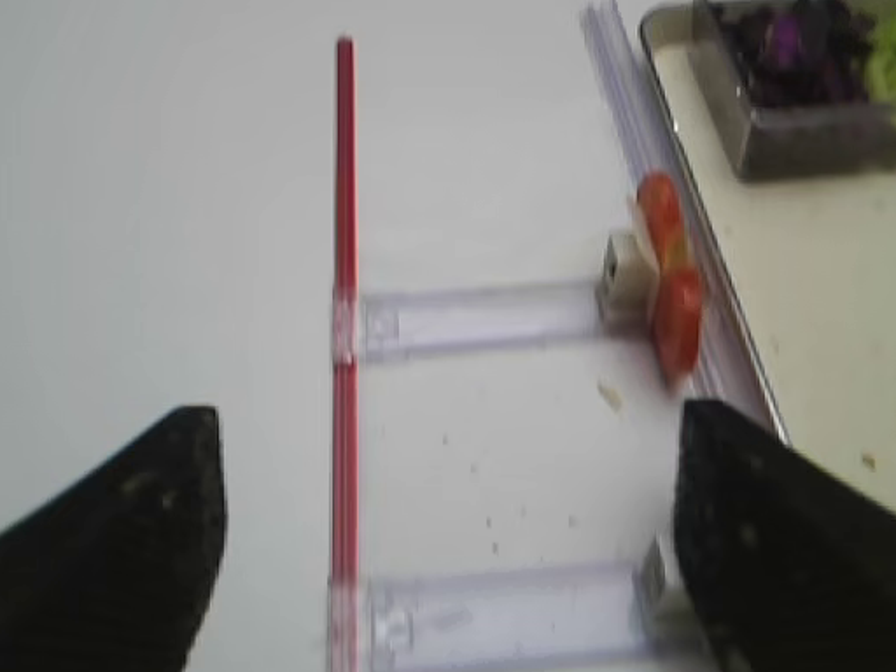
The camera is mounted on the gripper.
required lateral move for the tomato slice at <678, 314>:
Right
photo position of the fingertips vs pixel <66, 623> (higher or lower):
Higher
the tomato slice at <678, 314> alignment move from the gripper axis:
3.9 inches right, then 3.2 inches down
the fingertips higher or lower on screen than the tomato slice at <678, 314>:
Lower
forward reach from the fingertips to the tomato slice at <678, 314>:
8.8 inches
